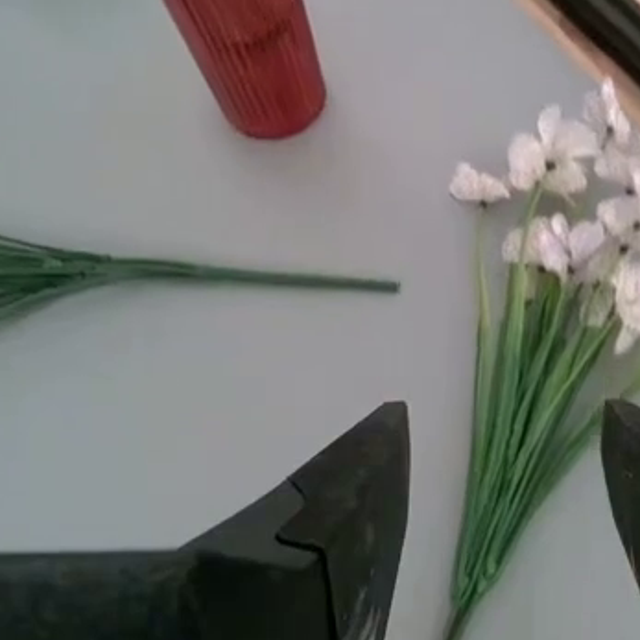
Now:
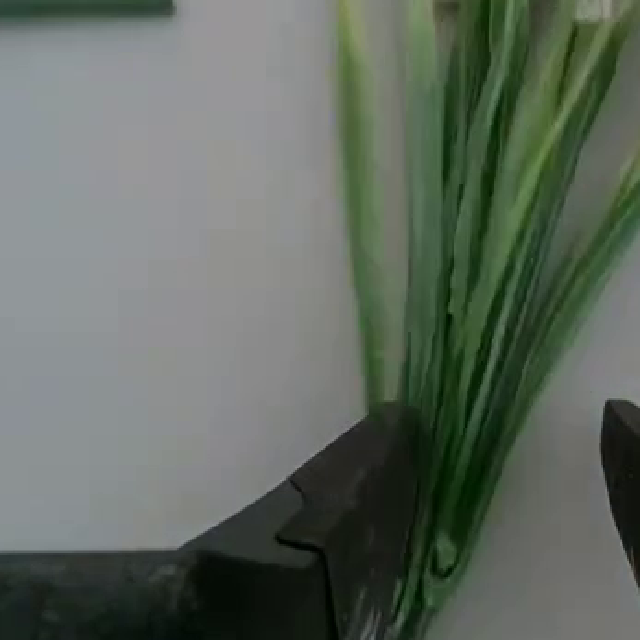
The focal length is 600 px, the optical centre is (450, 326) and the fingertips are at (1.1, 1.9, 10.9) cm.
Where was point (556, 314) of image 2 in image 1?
[556, 467]
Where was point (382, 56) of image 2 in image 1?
[496, 331]
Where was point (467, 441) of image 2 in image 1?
[507, 520]
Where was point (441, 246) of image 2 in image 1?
[510, 423]
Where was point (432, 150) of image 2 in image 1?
[513, 379]
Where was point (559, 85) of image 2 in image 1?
[571, 362]
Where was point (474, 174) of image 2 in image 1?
[528, 395]
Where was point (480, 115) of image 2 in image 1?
[534, 369]
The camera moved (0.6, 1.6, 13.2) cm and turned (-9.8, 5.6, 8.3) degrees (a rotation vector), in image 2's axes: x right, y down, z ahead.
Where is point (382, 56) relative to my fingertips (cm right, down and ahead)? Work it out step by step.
In image 1: (496, 331)
Lens distortion: small
Corrected for the turn = (496, 331) rotated by (9.8, -5.6, -8.3) degrees = (430, 225)
Shift in y = 225 - 56 = 169 px
Pixels from centre = 225 - 326 = -101 px
Depth = (focal length · move down - pixels from centre · move ahead) / shift = (600 · 1.6 - (-101) · 13.2) / 169 = (960 - (-1333.2)) / 169 = 2293.2 / 169 = 13.6 cm
Right of the camera = (x - centre x) · depth / focal length = (382 - 450) · 13.6 / 600 = -1.5 cm
Down from the camera = (y - centre y) · depth / focal length = (56 - 326) · 13.6 / 600 = -6.1 cm
Offset = (right, down, depth) - fingertips = (-1.5, -6.1, 13.6) - (1.1, 1.9, 10.9) = (-2.6, -8.0, 2.7) cm
Would the fingertips close on that exact spot? no
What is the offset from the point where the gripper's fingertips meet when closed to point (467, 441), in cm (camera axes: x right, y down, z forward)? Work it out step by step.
In image 1: (507, 520)
Lens distortion: too large to triangulate
Depth by eye ≈ 10.9 cm
Right of the camera = (x - centre x) · depth / focal length = (467 - 450) · 10.9 / 600 = 0.3 cm
Down from the camera = (y - centre y) · depth / focal length = (441 - 326) · 10.9 / 600 = 2.1 cm
Offset = (right, down, depth) - fingertips = (0.3, 2.1, 10.9) - (1.1, 1.9, 10.9) = (-0.8, 0.2, 0.0) cm
Would the fingertips close on that exact spot? yes
